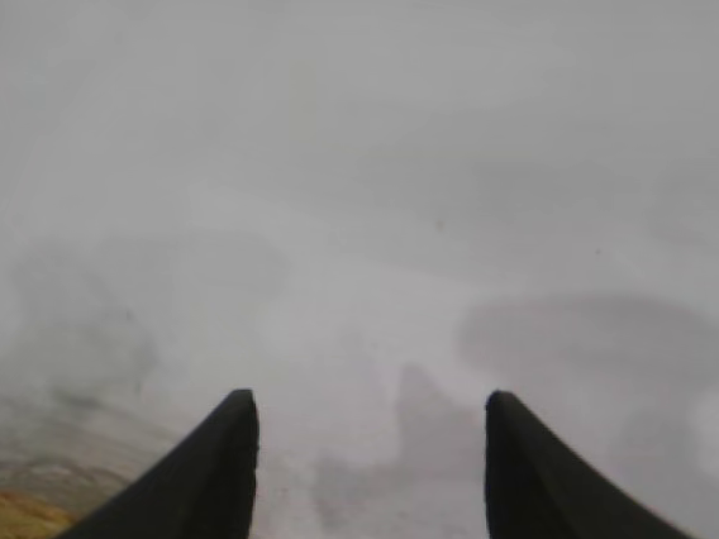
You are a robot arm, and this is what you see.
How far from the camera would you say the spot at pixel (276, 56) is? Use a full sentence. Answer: Along the camera's viewing axis, the spot at pixel (276, 56) is 13.4 inches out.
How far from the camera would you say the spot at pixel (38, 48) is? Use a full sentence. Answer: Along the camera's viewing axis, the spot at pixel (38, 48) is 15.8 inches out.
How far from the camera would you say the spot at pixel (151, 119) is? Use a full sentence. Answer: Along the camera's viewing axis, the spot at pixel (151, 119) is 14.1 inches out.
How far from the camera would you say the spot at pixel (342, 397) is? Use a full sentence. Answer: Along the camera's viewing axis, the spot at pixel (342, 397) is 11.2 inches out.
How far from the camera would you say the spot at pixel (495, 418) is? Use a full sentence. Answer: Along the camera's viewing axis, the spot at pixel (495, 418) is 4.4 inches out.
